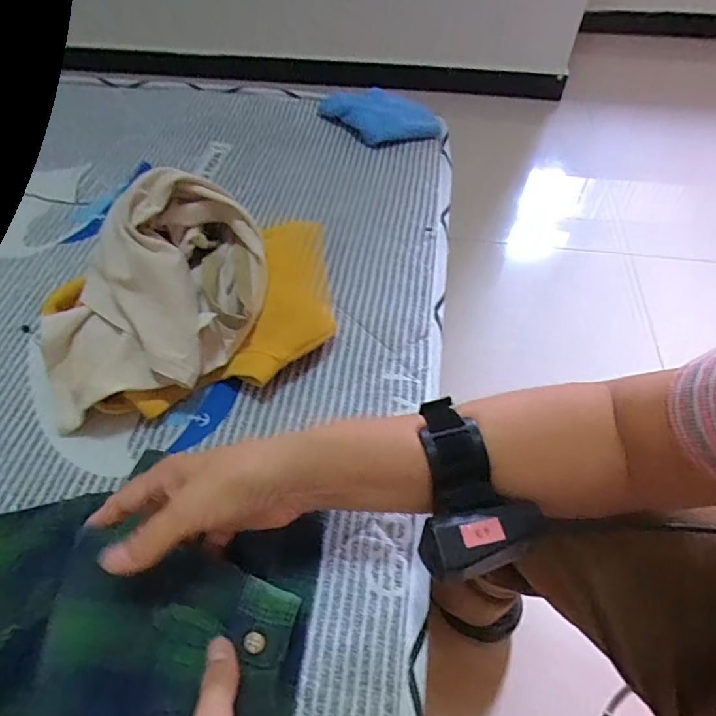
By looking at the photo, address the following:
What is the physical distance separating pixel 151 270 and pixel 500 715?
708 mm

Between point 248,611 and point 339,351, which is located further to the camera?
point 339,351

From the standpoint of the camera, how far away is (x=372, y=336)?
0.474 meters

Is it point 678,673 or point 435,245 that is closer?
point 678,673

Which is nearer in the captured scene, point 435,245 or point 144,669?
point 144,669

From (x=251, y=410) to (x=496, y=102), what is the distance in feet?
5.999

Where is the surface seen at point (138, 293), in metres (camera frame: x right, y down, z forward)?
(-0.174, -0.051, 0.391)

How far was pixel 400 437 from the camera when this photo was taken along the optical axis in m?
0.296

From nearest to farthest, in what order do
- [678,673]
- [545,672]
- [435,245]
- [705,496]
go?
1. [705,496]
2. [678,673]
3. [435,245]
4. [545,672]

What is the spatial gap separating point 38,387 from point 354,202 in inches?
15.20

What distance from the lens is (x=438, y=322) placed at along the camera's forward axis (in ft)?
1.623

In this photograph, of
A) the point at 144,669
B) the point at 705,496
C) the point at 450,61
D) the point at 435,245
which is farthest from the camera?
the point at 450,61

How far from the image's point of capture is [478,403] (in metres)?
0.316

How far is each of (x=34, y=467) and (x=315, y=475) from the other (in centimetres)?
26.5

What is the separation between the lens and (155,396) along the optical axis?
0.405 meters

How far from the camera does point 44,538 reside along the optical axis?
0.348m

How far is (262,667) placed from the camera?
0.284 metres

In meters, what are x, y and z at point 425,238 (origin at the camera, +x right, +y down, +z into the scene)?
(0.077, -0.135, 0.568)

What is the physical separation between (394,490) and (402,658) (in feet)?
0.385

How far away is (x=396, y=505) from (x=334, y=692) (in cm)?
12.4

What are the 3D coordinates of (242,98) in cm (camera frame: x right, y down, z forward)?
(-18.0, -40.5, 77.6)

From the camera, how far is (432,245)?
0.561 meters

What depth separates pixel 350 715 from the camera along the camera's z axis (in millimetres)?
300
